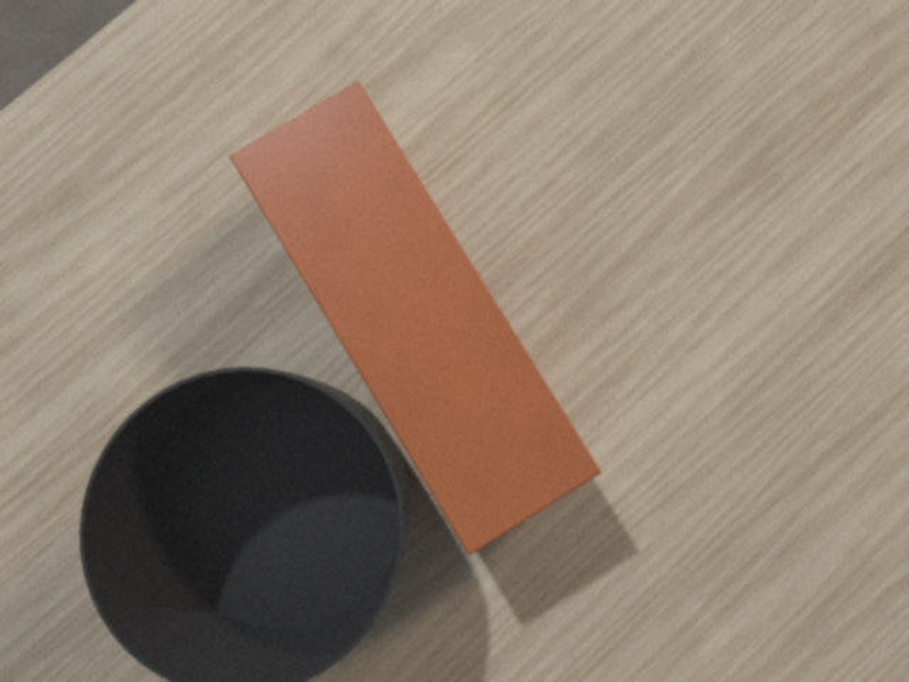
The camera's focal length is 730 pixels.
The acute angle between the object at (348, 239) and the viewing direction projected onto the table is 34°.
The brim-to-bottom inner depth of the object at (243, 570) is 6 cm.
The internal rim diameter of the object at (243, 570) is 10 cm.
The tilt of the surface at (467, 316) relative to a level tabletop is 0°.
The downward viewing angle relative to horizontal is 85°.
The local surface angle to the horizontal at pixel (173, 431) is 87°.
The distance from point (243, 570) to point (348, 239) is 14 cm.
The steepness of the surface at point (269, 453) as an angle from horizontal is 0°.
